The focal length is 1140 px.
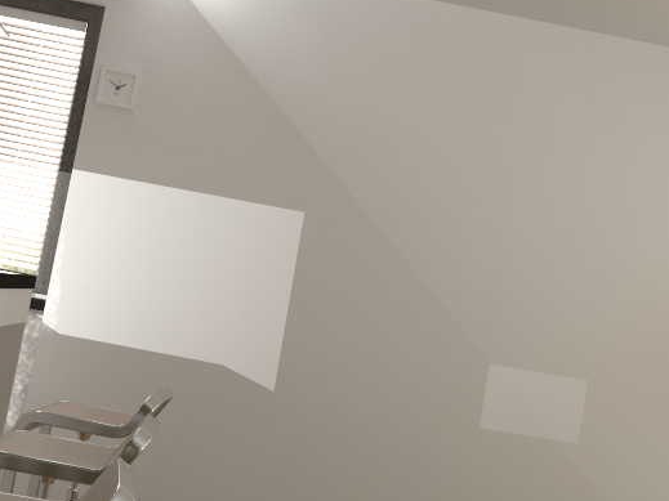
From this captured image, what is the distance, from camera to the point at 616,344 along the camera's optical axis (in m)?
5.46

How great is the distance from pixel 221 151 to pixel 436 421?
63.1 inches

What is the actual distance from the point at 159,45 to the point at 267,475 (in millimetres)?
2058

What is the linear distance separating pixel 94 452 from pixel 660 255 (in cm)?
337

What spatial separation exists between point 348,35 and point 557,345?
175 cm

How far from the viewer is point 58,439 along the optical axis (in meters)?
3.04

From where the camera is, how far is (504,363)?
540 cm

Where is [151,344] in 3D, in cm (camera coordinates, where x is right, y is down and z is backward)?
(-84, 43, -523)

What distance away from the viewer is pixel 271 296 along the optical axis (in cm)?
529

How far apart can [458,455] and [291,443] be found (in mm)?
771

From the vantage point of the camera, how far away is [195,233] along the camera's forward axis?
17.3 ft

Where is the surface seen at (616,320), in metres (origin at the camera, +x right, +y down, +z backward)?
(1.31, 0.32, -5.46)

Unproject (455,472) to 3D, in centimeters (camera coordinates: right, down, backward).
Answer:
(55, 102, -536)

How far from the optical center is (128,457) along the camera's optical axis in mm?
2718

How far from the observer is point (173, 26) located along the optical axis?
529 cm

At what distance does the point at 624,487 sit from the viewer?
5439 millimetres

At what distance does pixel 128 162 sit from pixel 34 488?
1.82 m

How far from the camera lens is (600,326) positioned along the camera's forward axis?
5.45 metres
